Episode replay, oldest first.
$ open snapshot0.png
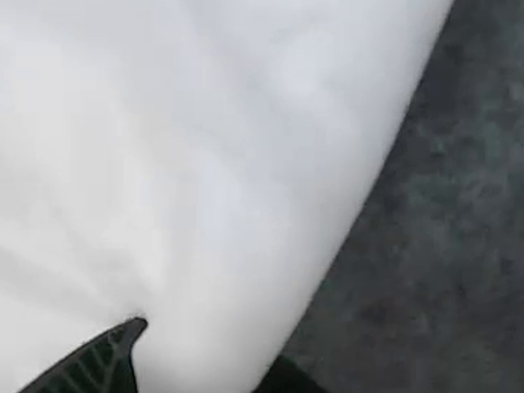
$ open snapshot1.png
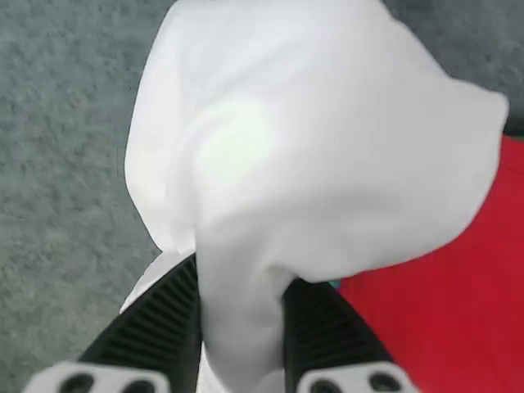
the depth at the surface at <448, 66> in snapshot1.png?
270 mm.

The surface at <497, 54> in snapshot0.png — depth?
140 mm.

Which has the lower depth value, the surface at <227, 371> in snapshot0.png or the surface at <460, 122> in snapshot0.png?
I'd say the surface at <227, 371> in snapshot0.png.

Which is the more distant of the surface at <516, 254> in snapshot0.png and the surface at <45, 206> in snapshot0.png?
The surface at <516, 254> in snapshot0.png, it's more distant.

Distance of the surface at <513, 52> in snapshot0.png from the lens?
It's about 141 mm away.

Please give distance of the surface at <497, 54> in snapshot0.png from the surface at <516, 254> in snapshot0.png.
The distance is about 48 mm.

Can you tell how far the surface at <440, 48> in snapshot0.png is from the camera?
That's 138 mm.

